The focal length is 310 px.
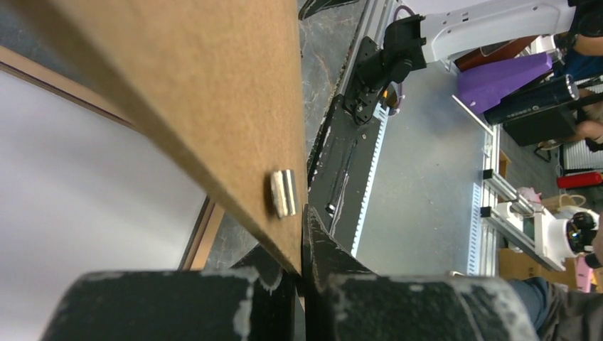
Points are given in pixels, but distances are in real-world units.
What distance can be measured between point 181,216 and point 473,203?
70.1 centimetres

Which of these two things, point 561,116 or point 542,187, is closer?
point 561,116

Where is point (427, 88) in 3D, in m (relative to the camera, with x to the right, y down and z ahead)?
(0.298, -0.208, 0.761)

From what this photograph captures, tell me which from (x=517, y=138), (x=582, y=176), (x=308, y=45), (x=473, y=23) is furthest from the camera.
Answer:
(x=582, y=176)

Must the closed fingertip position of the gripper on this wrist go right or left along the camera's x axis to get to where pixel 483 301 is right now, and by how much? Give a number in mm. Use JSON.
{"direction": "right", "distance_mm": 20}

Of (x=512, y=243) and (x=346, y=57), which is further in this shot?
(x=512, y=243)

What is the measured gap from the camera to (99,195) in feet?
1.11

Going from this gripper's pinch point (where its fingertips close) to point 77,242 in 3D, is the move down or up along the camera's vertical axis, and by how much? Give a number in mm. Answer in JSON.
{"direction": "down", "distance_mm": 56}

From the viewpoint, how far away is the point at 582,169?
2.96 metres

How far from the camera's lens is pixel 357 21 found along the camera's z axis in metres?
0.66

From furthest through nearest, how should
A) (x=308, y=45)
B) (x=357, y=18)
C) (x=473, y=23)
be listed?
(x=357, y=18), (x=308, y=45), (x=473, y=23)

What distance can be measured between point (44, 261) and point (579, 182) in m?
3.89

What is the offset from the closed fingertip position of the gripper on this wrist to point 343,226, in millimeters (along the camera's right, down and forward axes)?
(65, 75, 374)

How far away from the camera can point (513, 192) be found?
856 mm

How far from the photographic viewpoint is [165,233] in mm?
369

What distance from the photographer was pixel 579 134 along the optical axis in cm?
251.6

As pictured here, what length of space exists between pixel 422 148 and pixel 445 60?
0.31m

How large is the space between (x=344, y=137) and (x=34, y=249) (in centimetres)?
45.3

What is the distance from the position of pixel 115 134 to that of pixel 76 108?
0.153 ft

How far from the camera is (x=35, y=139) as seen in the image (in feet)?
1.04

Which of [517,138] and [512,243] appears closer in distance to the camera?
[512,243]

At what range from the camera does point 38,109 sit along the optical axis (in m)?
0.32

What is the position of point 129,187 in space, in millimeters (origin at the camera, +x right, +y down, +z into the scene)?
(-207, 19, 358)

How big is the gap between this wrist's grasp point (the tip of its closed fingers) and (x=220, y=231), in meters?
0.29

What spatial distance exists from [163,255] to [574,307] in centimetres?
104.2

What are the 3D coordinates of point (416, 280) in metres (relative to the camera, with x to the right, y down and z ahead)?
(0.012, 0.012, 0.033)

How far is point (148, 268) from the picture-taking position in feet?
1.16
